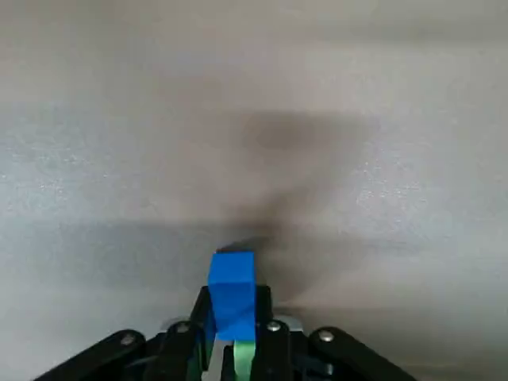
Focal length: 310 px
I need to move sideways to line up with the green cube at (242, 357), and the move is 0.3 cm to the right.
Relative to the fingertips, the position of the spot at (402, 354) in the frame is lower.
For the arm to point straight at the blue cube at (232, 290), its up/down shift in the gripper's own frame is 1.9 cm up.
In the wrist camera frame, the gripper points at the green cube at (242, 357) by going down.
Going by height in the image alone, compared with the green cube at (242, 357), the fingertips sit higher.
